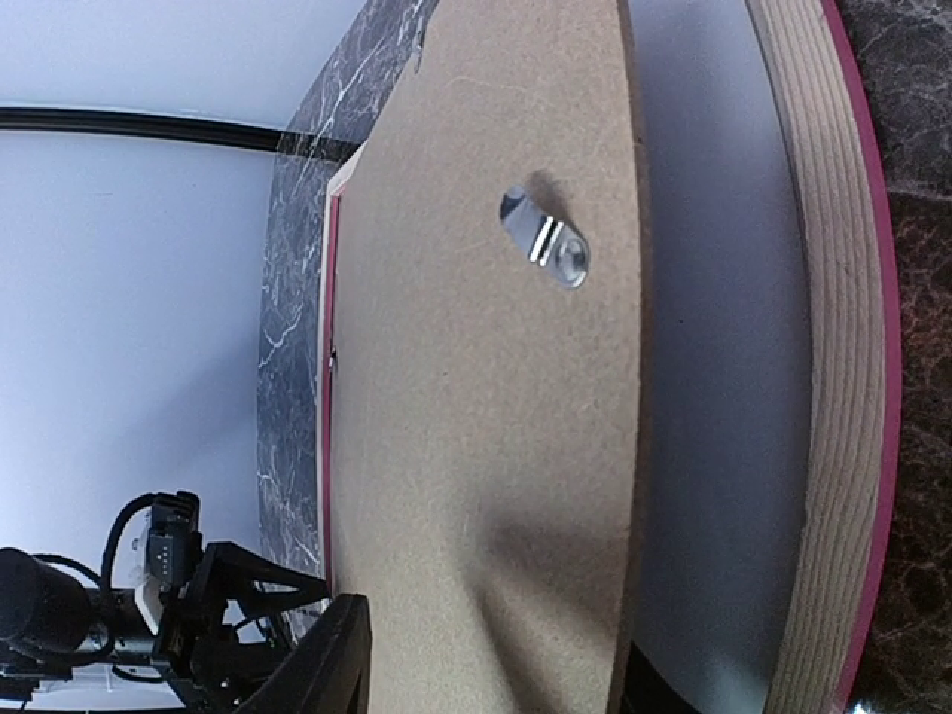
To face the small metal clip @ (x=546, y=238) head-on, the hand should translate 1.5 centimetres right and 6.8 centimetres up.
Only counting the approach direction, the small metal clip @ (x=546, y=238) is forward of the fingertip plane by 2.9 centimetres.
